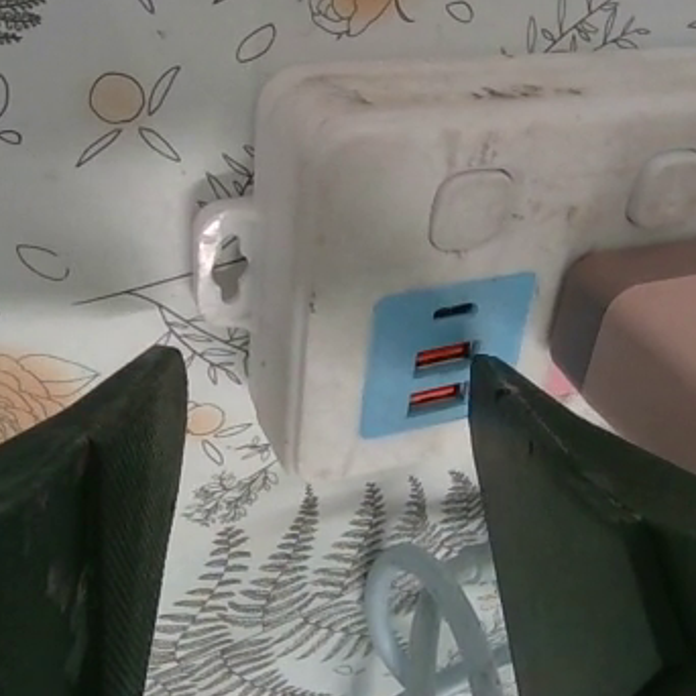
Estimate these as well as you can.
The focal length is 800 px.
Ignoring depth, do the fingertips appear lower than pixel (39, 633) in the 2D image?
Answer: no
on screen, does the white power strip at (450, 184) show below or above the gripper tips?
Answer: above
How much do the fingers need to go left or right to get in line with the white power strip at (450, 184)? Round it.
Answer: 0.02 m right
